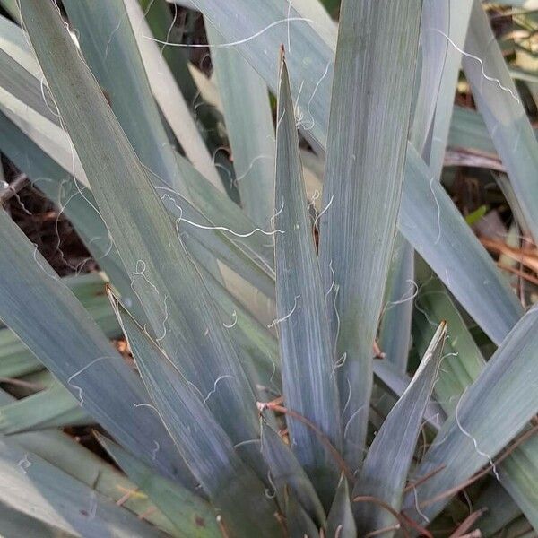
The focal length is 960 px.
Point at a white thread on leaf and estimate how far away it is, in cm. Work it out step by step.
Location: (235, 42)
Endpoints: (147, 39), (310, 21)
Size in the image = √((310 - 147)² + (39 - 21)²) = 164 px
True size ≈ 8.2 cm
Depth = focal length × true size / size in the image = 960 × 8.2 / 164 = 48.0 cm
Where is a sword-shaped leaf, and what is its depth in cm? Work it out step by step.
Location: (302, 312)
Endpoints: (284, 61), (324, 502)
Size in the image = √((324 - 284)² + (502 - 61)²) = 443 px
True size ≈ 20.4 cm
Depth = focal length × true size / size in the image = 960 × 20.4 / 443 = 44.2 cm
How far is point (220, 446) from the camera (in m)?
0.450
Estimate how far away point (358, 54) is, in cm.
39.6
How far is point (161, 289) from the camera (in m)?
0.418
